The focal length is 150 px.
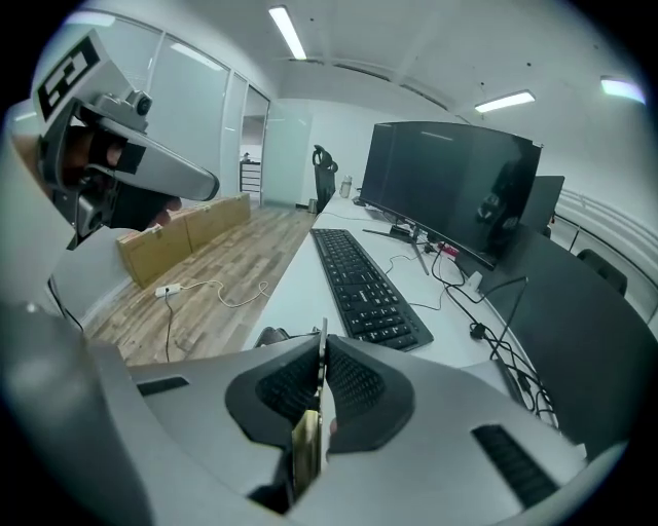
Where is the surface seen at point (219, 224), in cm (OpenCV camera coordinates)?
(-149.5, -49.3, 181.8)

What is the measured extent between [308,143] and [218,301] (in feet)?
10.897

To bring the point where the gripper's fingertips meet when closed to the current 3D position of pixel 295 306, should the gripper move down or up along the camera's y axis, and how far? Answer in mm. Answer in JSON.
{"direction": "down", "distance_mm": 24}

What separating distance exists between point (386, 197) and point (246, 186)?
416.4cm

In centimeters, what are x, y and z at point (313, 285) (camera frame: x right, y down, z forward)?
(-3.4, 4.8, 30.5)

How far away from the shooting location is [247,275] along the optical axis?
4.495 feet

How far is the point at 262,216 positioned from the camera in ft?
9.247

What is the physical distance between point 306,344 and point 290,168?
375.7cm

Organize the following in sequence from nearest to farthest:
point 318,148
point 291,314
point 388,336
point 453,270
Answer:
1. point 388,336
2. point 291,314
3. point 453,270
4. point 318,148

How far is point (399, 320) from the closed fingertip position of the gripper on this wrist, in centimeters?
18.3

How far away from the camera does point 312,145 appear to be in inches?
110.60

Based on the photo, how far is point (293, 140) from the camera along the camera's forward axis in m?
2.775

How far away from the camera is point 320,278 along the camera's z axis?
1.069 ft

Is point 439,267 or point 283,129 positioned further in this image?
point 283,129

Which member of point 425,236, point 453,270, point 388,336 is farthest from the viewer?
point 425,236

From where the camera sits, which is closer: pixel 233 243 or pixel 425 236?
pixel 425 236

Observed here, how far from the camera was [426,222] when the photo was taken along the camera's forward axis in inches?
18.33

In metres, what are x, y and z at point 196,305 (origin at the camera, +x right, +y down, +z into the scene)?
(-1.017, 0.344, 0.950)

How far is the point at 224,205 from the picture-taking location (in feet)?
6.064

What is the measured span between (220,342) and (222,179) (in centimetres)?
229.0

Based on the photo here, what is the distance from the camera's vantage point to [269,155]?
116.75 inches

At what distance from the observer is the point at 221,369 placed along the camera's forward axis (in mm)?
50

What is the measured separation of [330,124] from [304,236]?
2468 mm

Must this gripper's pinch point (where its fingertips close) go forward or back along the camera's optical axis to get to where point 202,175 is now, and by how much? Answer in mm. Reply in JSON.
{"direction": "back", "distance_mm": 21}

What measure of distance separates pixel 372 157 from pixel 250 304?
4.073 ft

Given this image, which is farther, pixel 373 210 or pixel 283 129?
pixel 283 129

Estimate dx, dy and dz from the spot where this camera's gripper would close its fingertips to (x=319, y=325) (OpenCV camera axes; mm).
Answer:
(-9, 46, 121)
